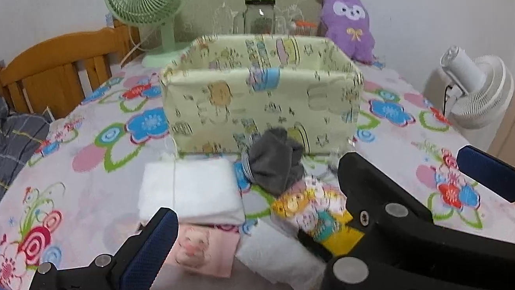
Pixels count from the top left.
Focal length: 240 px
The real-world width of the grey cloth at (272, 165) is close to 5.4 cm.
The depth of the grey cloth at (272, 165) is 20.0 cm.
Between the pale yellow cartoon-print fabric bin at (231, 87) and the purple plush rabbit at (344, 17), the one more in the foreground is the pale yellow cartoon-print fabric bin.
